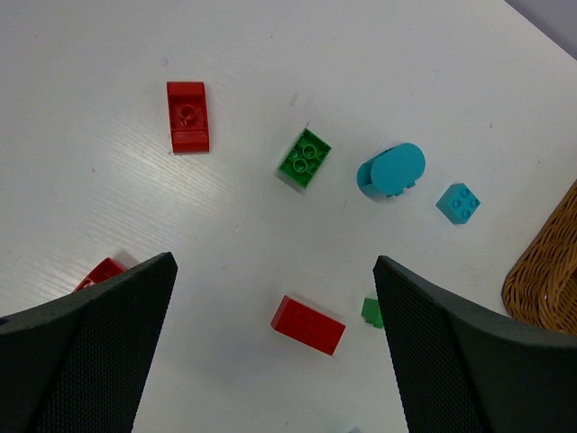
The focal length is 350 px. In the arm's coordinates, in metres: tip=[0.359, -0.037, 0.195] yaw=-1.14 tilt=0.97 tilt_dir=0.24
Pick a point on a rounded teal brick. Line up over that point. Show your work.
Rounded teal brick: pixel (389, 170)
Spot straight below the gripper: (229, 250)
Error right in the picture ~ 0.145 m
Error up in the picture ~ 0.075 m
Picture right, in the arm's axes = (cos(yaw), sin(yaw)) = (cos(-1.14), sin(-1.14)) = (0.418, -0.909)
Picture up, in the arm's axes = (-sin(yaw), cos(yaw)) = (0.909, 0.418)
Move = error right * picture right + error up * picture up = 0.145 * (0.418, -0.909) + 0.075 * (0.909, 0.418) = (0.129, -0.100) m
Goal = tip + move = (0.359, -0.037) + (0.129, -0.100) = (0.488, -0.137) m
Distance to move = sqrt(0.129**2 + (-0.100)**2) = 0.163 m
Lined up before the move (within 0.02 m)? 0.163 >= 0.02, so no
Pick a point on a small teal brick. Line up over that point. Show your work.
Small teal brick: pixel (459, 203)
Spot straight below the gripper: (229, 250)
Error right in the picture ~ 0.235 m
Error up in the picture ~ 0.049 m
Picture right, in the arm's axes = (cos(yaw), sin(yaw)) = (cos(-1.14), sin(-1.14)) = (0.418, -0.909)
Picture up, in the arm's axes = (-sin(yaw), cos(yaw)) = (0.909, 0.418)
Move = error right * picture right + error up * picture up = 0.235 * (0.418, -0.909) + 0.049 * (0.909, 0.418) = (0.143, -0.193) m
Goal = tip + move = (0.359, -0.037) + (0.143, -0.193) = (0.502, -0.230) m
Distance to move = sqrt(0.143**2 + (-0.193)**2) = 0.240 m
Lined up before the move (within 0.02 m)? 0.240 >= 0.02, so no
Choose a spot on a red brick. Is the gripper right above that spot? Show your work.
Red brick: pixel (187, 129)
Spot straight below the gripper: (229, 250)
Error right in the picture ~ -0.039 m
Error up in the picture ~ 0.104 m
Picture right, in the arm's axes = (cos(yaw), sin(yaw)) = (cos(-1.14), sin(-1.14)) = (0.418, -0.909)
Picture up, in the arm's axes = (-sin(yaw), cos(yaw)) = (0.909, 0.418)
Move = error right * picture right + error up * picture up = -0.039 * (0.418, -0.909) + 0.104 * (0.909, 0.418) = (0.078, 0.079) m
Goal = tip + move = (0.359, -0.037) + (0.078, 0.079) = (0.437, 0.042) m
Distance to move = sqrt(0.078**2 + 0.079**2) = 0.111 m
Lined up (within 0.02 m)? 0.111 >= 0.02, so no
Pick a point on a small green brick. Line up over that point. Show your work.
Small green brick: pixel (370, 311)
Spot straight below the gripper: (229, 250)
Error right in the picture ~ 0.137 m
Error up in the picture ~ -0.059 m
Picture right, in the arm's axes = (cos(yaw), sin(yaw)) = (cos(-1.14), sin(-1.14)) = (0.418, -0.909)
Picture up, in the arm's axes = (-sin(yaw), cos(yaw)) = (0.909, 0.418)
Move = error right * picture right + error up * picture up = 0.137 * (0.418, -0.909) + (-0.059) * (0.909, 0.418) = (0.004, -0.149) m
Goal = tip + move = (0.359, -0.037) + (0.004, -0.149) = (0.363, -0.186) m
Distance to move = sqrt(0.004**2 + (-0.149)**2) = 0.149 m
Lined up before the move (within 0.02 m)? 0.149 >= 0.02, so no
